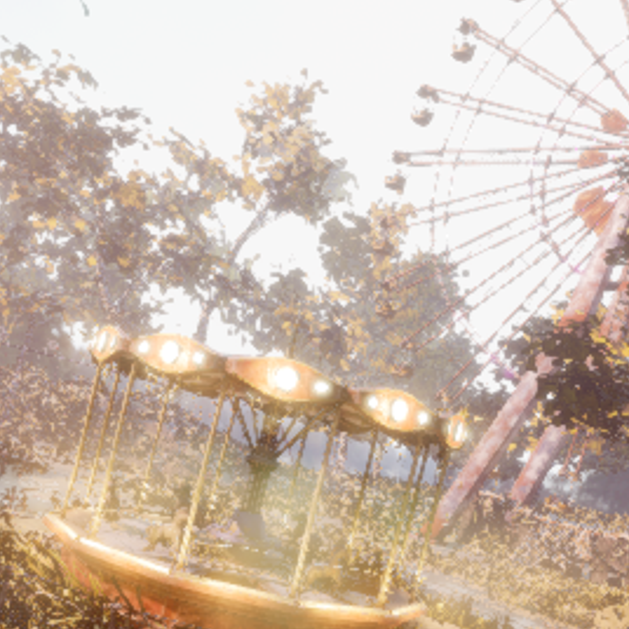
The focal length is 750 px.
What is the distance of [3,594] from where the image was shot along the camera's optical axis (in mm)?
10871

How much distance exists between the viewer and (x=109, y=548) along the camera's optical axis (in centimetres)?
1206

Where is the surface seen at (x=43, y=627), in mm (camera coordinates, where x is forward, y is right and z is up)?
(11706, -4549, -5291)

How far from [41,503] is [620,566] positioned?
33.0 metres

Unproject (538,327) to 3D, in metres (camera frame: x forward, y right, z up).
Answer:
(59.29, 17.24, -1.65)

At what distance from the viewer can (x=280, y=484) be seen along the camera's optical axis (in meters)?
64.2

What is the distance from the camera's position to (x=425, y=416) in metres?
12.9

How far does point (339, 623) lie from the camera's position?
12.0 m

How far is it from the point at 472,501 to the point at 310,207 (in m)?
31.7

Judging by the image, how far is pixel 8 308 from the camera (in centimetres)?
6385

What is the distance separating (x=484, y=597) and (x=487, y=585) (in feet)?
9.30

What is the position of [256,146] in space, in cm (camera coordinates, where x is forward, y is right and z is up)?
(7318, -547, 1455)

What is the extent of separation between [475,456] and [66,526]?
3757 cm

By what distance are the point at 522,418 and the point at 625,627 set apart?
19.7 m

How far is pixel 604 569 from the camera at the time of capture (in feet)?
139

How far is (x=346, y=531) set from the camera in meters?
37.2

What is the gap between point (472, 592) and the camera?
31.4 meters
